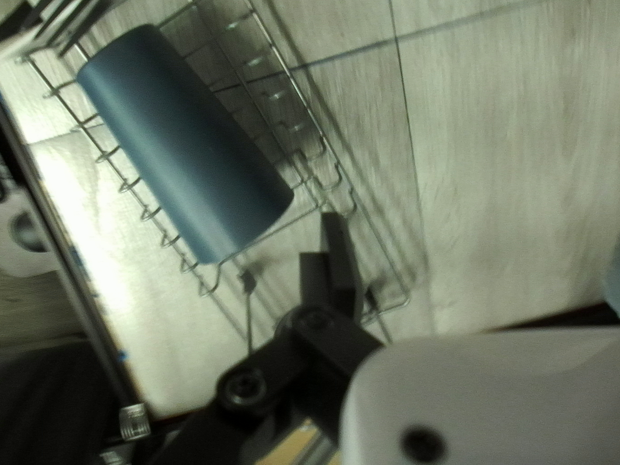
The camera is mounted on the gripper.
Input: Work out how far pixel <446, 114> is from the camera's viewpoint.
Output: 40.2 cm.
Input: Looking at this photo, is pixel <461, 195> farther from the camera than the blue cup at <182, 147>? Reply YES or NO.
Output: YES.
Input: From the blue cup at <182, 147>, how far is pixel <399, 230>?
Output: 22.8 cm.
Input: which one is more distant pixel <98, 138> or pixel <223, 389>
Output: Pixel <98, 138>.
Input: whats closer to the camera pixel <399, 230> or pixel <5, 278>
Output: Pixel <399, 230>.
